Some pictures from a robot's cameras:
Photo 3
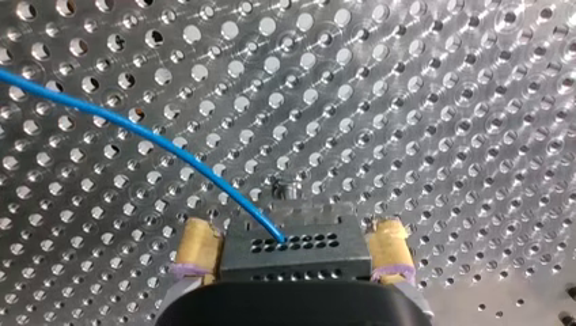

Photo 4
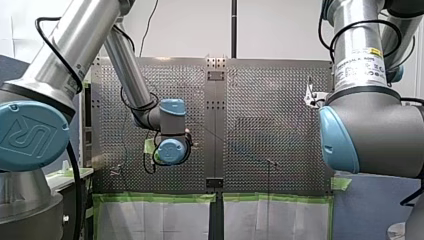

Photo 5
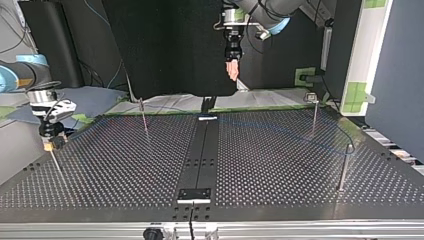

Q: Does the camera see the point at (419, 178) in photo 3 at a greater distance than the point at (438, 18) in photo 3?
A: yep
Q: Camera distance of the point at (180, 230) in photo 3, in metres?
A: Looks like 0.268 m.
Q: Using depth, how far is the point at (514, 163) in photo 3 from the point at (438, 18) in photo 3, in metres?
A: It's about 0.108 m.
